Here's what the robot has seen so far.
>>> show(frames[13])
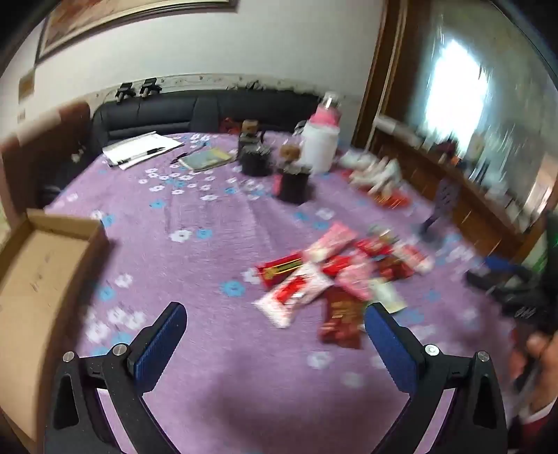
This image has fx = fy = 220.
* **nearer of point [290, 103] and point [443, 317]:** point [443, 317]
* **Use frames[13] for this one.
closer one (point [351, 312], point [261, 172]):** point [351, 312]
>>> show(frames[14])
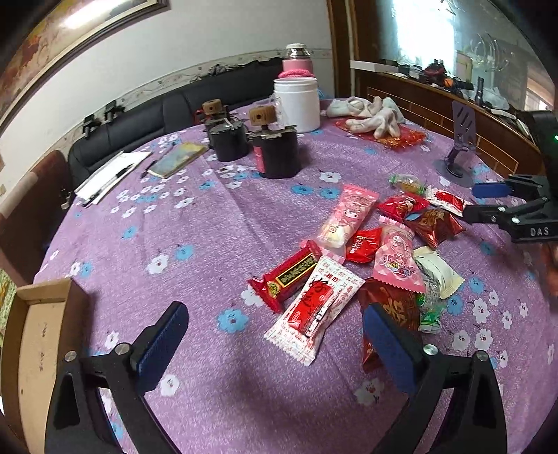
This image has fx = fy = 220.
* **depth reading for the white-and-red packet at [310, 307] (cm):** 13.6
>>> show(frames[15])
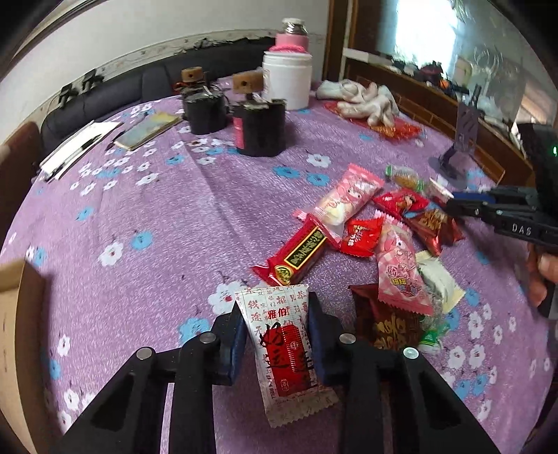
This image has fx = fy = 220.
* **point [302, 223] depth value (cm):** 16.9
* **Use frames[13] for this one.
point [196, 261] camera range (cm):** 23.5
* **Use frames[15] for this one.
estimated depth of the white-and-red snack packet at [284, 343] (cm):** 9.4
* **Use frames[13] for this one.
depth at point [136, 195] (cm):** 30.2
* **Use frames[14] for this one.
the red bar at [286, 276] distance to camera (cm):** 15.6
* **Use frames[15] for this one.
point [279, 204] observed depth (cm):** 17.9
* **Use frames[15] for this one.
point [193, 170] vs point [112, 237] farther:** point [193, 170]
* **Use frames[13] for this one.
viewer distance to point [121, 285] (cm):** 18.3
